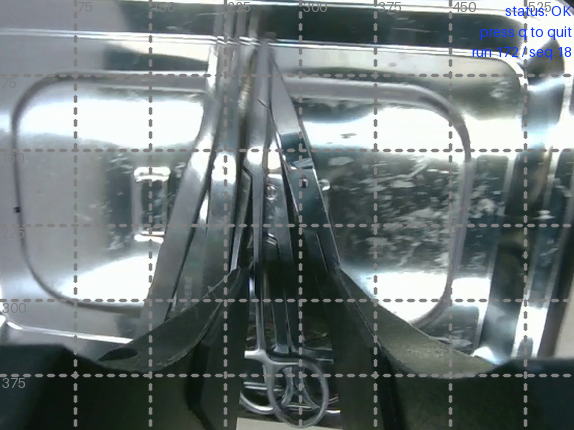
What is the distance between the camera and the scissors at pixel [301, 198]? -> Close to 14.9 centimetres.
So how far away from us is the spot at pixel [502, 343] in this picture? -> That's 15.5 centimetres.
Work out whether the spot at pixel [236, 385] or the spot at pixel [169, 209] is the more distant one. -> The spot at pixel [169, 209] is more distant.
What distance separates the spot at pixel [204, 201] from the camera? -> Roughly 15.2 centimetres from the viewpoint.
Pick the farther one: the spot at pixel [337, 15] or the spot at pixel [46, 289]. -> I think the spot at pixel [46, 289].
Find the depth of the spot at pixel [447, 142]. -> About 14.4 centimetres from the camera.
